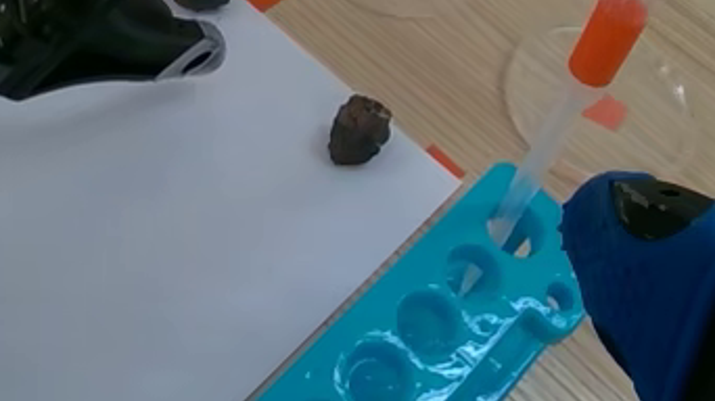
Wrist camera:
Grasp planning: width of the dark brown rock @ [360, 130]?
about 0.9 inches
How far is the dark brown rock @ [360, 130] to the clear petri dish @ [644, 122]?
about 5.8 inches
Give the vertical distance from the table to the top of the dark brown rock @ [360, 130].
about 0.8 inches
